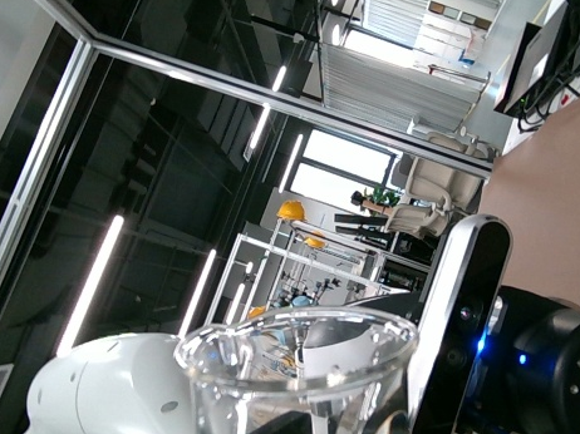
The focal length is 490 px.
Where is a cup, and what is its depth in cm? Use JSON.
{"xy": [300, 400], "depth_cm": 9.1}
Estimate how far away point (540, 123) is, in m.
1.001
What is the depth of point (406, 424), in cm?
10.8
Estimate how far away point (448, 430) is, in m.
0.193
